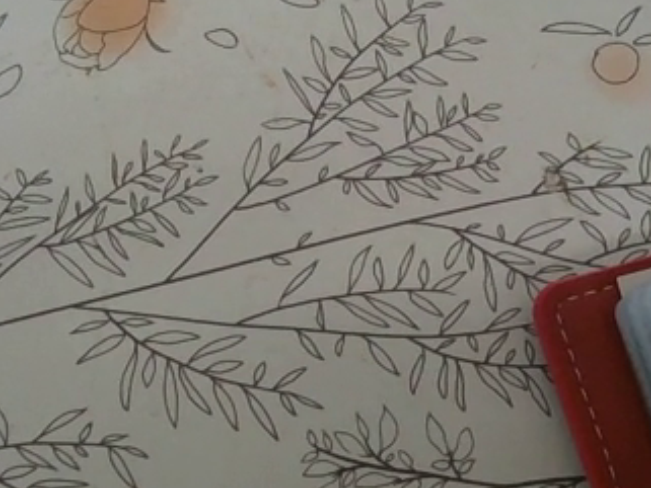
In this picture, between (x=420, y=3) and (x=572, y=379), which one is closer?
(x=572, y=379)

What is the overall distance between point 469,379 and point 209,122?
62mm

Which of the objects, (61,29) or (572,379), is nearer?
(572,379)

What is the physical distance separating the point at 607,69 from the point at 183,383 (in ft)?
0.295

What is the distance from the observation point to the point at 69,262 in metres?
0.135

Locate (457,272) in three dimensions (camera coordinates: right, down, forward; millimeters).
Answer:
(22, 5, 131)

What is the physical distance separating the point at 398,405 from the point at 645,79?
7.1 centimetres

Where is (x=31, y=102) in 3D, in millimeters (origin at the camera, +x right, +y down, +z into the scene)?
(-52, -25, 142)

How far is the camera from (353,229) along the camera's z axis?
13.4cm

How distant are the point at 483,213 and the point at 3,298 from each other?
0.267ft

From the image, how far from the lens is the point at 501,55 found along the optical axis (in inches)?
5.49

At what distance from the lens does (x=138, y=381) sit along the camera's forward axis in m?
0.130

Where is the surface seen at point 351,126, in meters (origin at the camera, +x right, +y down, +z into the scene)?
(0.005, -0.020, 0.138)

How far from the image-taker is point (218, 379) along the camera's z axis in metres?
0.129

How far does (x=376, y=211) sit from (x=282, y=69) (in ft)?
0.101

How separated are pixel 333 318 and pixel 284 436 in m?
0.020

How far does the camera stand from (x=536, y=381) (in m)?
0.126

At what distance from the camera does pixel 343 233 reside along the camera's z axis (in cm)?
13.4

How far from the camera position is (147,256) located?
13.4cm

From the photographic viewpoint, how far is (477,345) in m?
0.128
